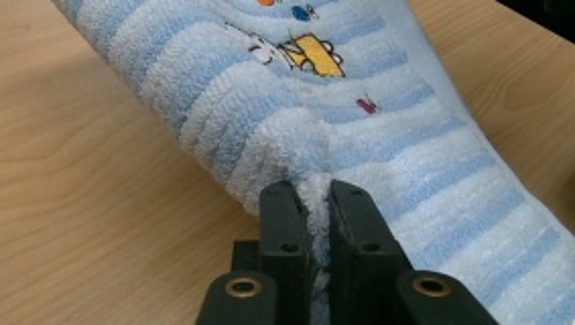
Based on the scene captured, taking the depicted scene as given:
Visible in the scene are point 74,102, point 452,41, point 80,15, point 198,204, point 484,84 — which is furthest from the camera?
point 452,41

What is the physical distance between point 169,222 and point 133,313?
4.1cm

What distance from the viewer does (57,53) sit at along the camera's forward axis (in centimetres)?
23.8

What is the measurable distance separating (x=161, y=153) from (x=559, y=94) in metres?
0.25

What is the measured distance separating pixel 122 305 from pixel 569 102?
290 mm

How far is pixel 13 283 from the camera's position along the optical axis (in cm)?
15.3

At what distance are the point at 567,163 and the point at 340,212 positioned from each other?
214 millimetres

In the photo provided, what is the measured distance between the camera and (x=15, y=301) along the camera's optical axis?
149mm

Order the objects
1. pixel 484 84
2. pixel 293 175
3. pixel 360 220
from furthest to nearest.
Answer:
pixel 484 84
pixel 293 175
pixel 360 220

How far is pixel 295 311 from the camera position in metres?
0.08

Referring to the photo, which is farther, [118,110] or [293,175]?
[118,110]

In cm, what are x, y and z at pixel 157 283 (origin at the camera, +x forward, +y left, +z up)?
(16.3, 5.0, -4.6)

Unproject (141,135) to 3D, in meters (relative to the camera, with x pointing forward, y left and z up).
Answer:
(0.210, 0.071, 0.013)

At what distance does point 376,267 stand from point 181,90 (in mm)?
73

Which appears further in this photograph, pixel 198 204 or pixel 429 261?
pixel 198 204

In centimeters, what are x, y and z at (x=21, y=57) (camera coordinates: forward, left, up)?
(23.1, 14.2, 5.6)

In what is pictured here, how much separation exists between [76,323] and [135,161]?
0.08 metres

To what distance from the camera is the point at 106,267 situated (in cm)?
16.4

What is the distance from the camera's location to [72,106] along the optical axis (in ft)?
0.70

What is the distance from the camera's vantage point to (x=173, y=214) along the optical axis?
0.606ft

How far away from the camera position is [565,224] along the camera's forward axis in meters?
0.22

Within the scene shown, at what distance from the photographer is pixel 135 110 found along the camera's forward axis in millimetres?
220
